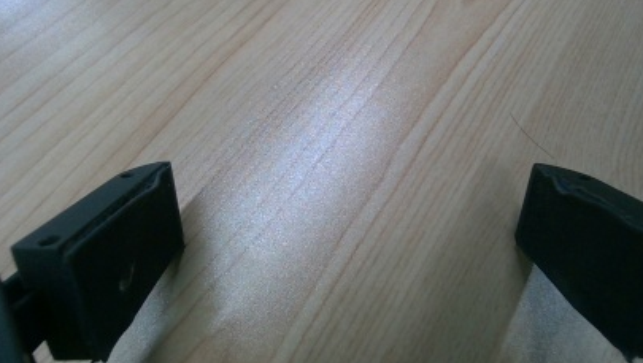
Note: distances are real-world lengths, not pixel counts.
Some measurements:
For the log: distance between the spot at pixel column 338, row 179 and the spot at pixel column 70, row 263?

6.8 centimetres

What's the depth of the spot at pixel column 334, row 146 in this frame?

10.9 centimetres

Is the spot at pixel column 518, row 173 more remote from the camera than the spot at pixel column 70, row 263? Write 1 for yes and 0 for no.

1

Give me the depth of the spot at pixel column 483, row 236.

9.7 centimetres

